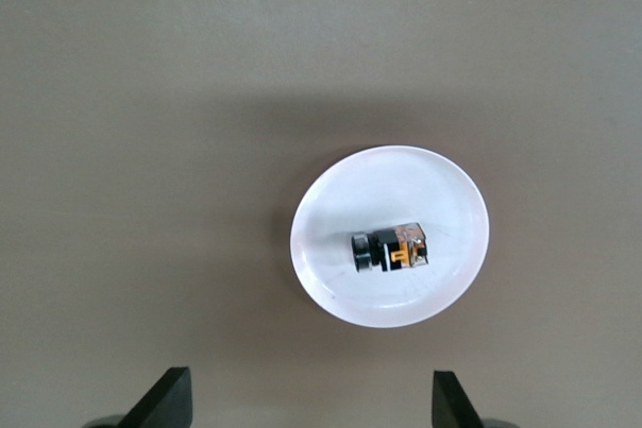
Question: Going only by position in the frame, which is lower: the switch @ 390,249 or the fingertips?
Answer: the fingertips

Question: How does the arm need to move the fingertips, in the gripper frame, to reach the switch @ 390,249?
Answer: right 0.055 meters, then up 0.020 meters, then forward 0.207 meters

